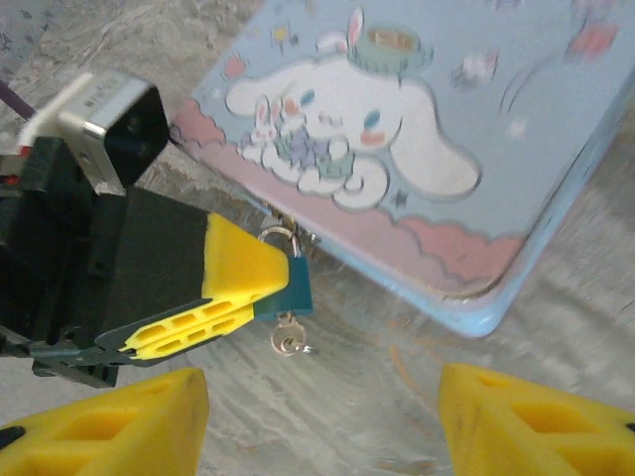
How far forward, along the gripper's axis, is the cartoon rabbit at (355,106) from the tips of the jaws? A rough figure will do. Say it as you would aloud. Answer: Nine centimetres
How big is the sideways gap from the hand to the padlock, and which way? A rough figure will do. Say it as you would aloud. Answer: Left one centimetre
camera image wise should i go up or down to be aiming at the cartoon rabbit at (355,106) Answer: Up
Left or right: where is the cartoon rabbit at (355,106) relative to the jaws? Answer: Right
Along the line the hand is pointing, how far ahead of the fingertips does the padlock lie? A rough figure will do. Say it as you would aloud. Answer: Seven centimetres
